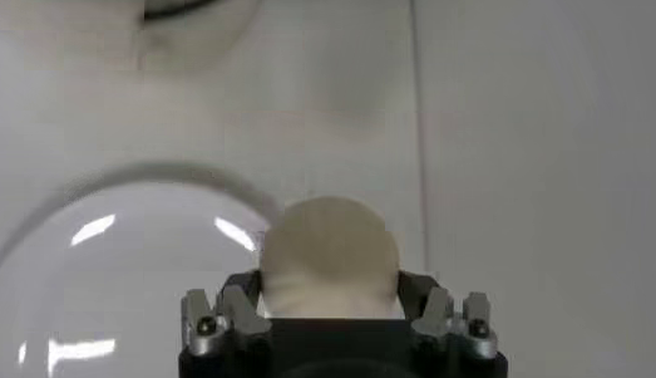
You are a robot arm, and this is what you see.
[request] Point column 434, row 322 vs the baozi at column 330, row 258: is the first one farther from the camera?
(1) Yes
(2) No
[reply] 2
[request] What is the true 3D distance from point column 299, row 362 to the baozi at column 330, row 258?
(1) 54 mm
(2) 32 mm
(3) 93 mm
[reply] 3
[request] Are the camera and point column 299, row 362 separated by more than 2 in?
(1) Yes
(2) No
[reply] 1
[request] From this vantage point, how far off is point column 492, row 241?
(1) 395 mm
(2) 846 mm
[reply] 1
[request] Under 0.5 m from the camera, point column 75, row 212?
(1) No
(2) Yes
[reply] 2
